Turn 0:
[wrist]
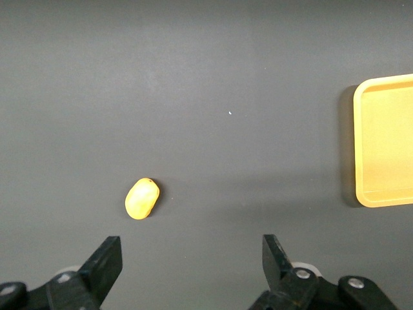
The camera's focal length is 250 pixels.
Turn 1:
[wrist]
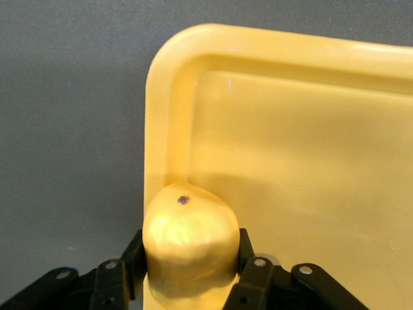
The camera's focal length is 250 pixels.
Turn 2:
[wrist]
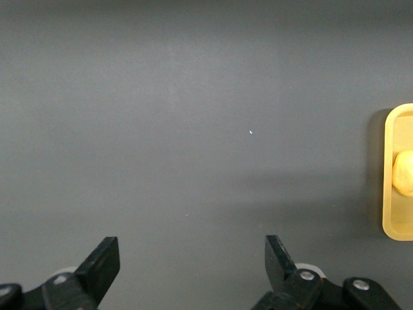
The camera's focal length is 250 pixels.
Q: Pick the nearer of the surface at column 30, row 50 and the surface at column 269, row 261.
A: the surface at column 269, row 261
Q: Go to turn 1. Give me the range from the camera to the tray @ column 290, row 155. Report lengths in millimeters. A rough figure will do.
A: 174 millimetres
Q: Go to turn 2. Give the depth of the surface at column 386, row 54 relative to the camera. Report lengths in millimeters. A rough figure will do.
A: 461 millimetres
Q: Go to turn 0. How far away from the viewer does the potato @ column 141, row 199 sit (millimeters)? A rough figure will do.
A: 504 millimetres
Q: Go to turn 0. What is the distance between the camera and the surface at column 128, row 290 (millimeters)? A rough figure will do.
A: 595 millimetres
